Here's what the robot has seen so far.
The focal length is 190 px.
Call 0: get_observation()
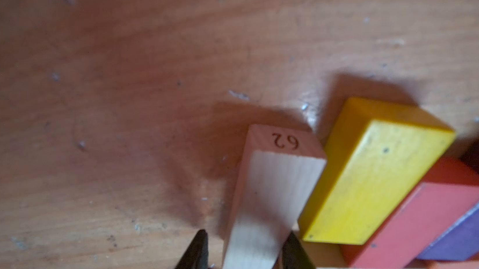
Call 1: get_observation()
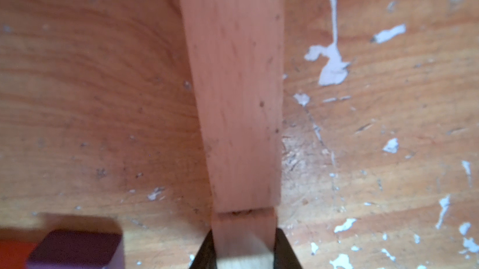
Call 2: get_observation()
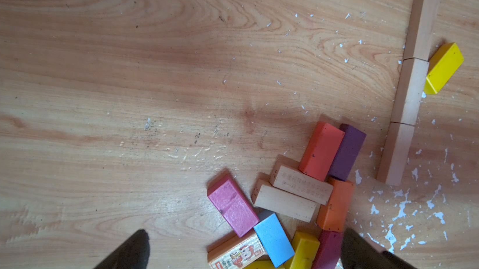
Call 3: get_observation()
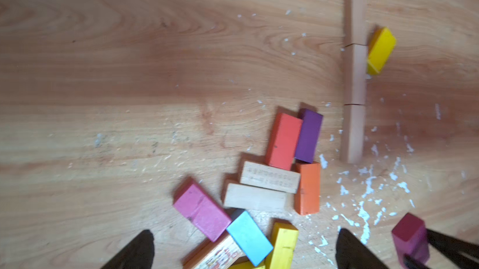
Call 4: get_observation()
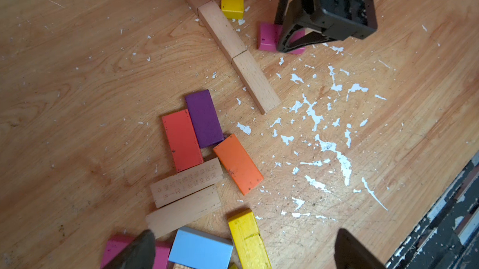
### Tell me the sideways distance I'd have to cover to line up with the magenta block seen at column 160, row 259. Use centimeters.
Left 8.4 cm.

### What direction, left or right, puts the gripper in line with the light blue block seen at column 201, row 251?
Left.

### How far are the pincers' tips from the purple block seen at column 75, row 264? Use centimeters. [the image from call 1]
7.0 cm.

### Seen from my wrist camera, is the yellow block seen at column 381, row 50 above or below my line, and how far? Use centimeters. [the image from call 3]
Up 5.6 cm.

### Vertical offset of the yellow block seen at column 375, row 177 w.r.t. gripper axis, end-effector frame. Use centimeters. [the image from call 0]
Up 4.4 cm.

